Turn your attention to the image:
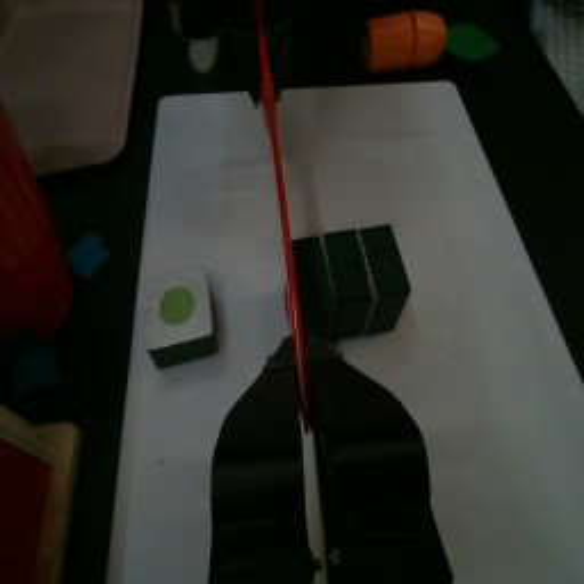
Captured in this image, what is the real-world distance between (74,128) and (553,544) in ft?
1.19

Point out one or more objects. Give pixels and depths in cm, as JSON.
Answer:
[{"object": "white cutting board", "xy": [468, 368], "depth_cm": 20.1}, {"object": "orange toy", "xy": [411, 35], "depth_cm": 29.1}, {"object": "dark sushi roll", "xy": [350, 281], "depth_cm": 17.4}]

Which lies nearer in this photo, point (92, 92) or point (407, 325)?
point (407, 325)

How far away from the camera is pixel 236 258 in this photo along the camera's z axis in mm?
227

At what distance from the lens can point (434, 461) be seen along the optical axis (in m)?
0.18

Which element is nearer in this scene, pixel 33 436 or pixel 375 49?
pixel 33 436

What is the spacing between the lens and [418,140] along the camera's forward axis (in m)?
0.28

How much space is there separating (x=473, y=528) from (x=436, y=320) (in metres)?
0.09

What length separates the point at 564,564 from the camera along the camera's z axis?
160mm

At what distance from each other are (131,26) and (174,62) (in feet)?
0.20

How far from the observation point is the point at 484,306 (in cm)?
21.8

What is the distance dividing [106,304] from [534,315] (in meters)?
0.26

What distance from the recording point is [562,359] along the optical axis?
7.98 inches

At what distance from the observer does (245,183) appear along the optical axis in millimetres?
255

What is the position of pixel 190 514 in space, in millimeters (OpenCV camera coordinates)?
(-49, 79, 166)

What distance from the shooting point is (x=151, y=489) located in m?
0.17

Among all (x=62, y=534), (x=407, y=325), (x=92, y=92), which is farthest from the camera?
(x=92, y=92)

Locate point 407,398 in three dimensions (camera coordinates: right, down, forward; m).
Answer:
(0.062, 0.043, 0.193)
